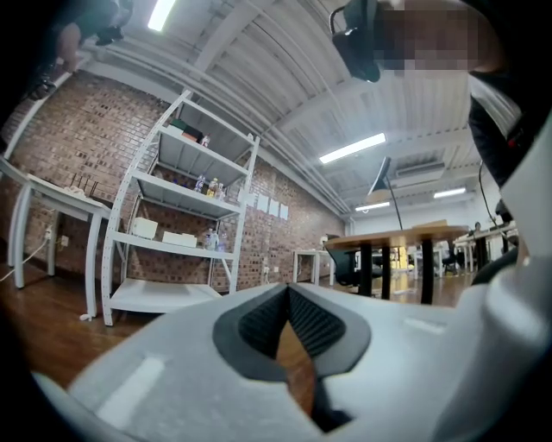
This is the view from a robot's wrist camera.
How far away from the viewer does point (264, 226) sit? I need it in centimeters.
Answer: about 206.4 cm
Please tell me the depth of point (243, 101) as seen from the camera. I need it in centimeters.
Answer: about 142.8 cm
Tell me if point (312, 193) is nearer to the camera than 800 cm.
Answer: yes
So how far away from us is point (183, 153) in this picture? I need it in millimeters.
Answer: about 970 mm
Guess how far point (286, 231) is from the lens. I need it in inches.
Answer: about 96.0 in
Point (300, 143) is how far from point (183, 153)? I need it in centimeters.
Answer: about 220.1 cm
